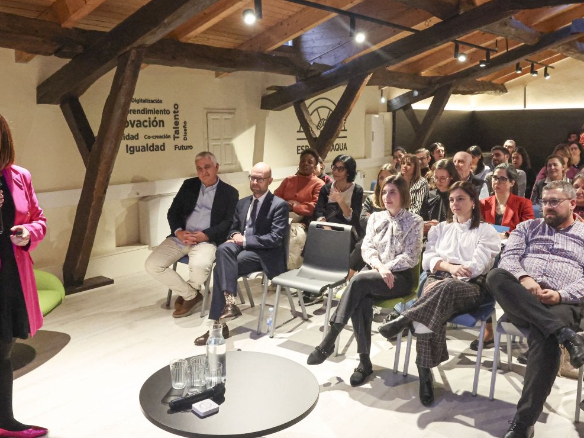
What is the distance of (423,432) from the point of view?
2991 mm

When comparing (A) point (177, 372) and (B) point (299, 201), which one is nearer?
(A) point (177, 372)

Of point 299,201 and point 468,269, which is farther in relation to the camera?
point 299,201

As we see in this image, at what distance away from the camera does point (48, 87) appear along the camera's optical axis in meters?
5.37

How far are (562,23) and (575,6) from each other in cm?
58

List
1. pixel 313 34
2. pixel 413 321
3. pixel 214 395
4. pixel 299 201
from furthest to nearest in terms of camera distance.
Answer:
pixel 313 34, pixel 299 201, pixel 413 321, pixel 214 395

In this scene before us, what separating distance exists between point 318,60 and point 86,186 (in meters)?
3.83

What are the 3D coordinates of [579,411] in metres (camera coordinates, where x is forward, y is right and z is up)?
(3.11, 1.54, -1.03)

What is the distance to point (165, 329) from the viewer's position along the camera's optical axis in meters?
4.50

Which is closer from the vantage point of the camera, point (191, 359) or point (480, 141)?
point (191, 359)

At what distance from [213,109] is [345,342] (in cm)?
409

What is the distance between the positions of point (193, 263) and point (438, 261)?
6.72 ft

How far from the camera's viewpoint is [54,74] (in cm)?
533

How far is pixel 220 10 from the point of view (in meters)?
5.57

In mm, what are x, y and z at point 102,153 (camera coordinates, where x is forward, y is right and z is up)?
(5170, -1697, 585)

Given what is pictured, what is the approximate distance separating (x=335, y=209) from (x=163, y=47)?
7.99 feet

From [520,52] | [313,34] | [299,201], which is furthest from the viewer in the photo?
[520,52]

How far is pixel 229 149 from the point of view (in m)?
7.61

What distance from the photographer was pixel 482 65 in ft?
31.8

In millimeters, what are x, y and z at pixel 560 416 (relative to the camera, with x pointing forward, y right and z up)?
(3103, 1434, -1053)

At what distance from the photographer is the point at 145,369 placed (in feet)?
12.5

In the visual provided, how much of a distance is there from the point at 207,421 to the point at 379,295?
1692 mm

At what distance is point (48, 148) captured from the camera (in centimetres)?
565
